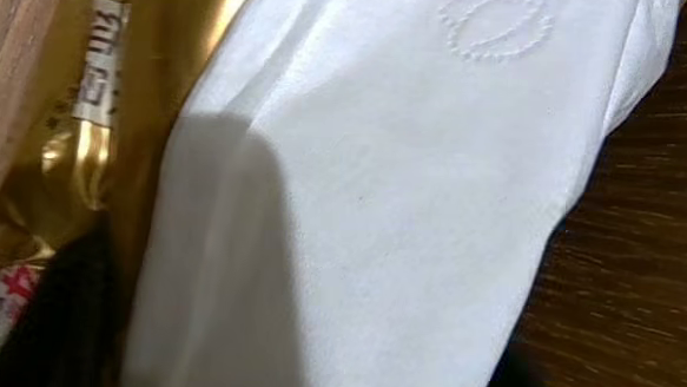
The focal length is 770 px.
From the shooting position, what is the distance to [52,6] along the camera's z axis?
0.154m

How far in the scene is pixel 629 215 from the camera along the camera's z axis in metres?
0.156

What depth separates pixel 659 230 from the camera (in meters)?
0.150

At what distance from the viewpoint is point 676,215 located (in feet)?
0.490

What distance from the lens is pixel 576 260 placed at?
0.161 metres

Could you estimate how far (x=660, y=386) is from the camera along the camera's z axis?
0.138 meters

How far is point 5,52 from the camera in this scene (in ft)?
0.494

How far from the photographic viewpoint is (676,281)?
0.473ft
